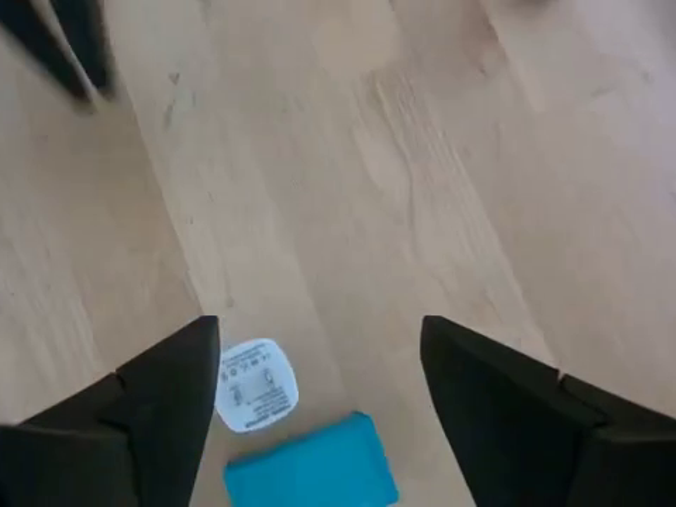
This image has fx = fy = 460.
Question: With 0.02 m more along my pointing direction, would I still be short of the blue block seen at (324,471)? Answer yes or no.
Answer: yes

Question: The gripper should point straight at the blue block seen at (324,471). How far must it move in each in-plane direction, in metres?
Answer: right by 0.008 m, down by 0.080 m

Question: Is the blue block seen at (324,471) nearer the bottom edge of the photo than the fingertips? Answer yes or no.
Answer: yes

